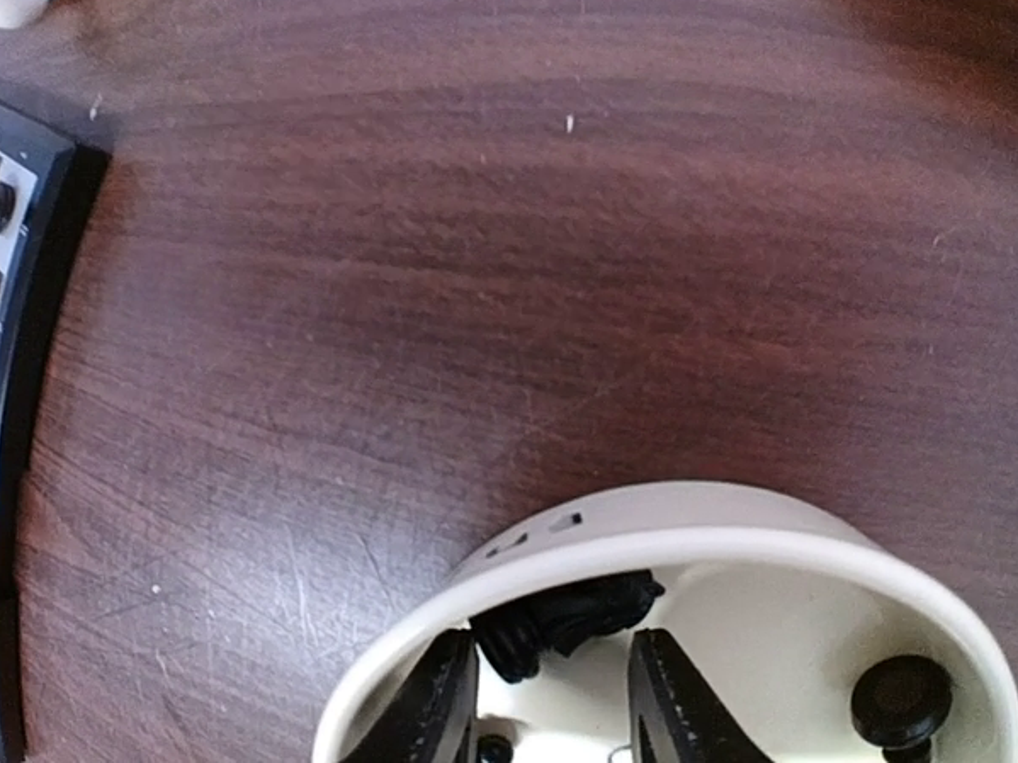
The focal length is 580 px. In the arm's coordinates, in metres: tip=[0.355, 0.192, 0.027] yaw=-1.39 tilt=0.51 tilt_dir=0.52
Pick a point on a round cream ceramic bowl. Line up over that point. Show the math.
Round cream ceramic bowl: pixel (782, 602)
Going straight down, the gripper lands at: (554, 655)
Gap right in the picture ≈ 0.040 m
Gap up in the picture ≈ 0.009 m
Picture right, in the arm's axes = (cos(yaw), sin(yaw)) = (cos(-1.39), sin(-1.39)) = (0.180, -0.984)
Picture up, in the arm's axes = (-sin(yaw), cos(yaw)) = (0.984, 0.180)
Move = gap right × picture right + gap up × picture up = 0.040 × (0.180, -0.984) + 0.009 × (0.984, 0.180) = (0.016, -0.038) m
Target = tip + move = (0.355, 0.192) + (0.016, -0.038) = (0.371, 0.154) m
Distance to move = √(0.016² + (-0.038)²) = 0.041 m
Lined up to begin with (within 0.02 m)? 0.041 ≥ 0.02, so no
